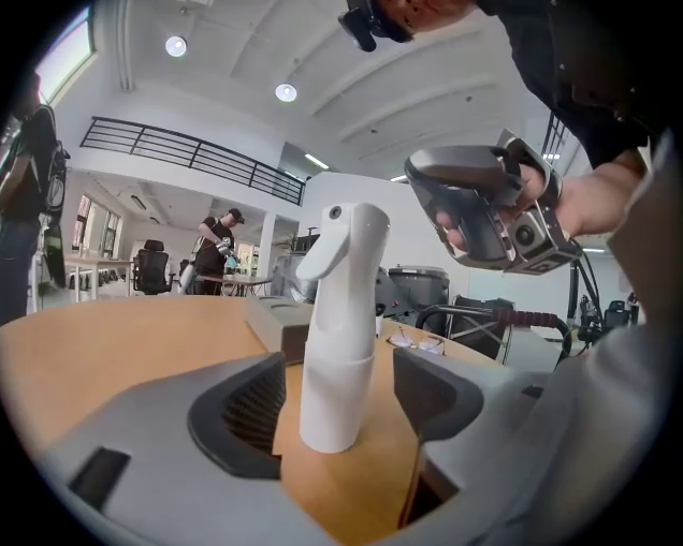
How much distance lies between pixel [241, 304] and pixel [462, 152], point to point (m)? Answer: Approximately 0.853 metres
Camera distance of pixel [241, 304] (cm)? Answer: Approximately 67.7 centimetres
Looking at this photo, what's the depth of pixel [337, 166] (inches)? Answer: Approximately 256.6 inches
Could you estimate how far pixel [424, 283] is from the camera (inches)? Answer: Approximately 64.2 inches
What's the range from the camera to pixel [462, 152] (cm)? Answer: Approximately 10.8 centimetres
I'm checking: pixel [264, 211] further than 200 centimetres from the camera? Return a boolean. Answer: True
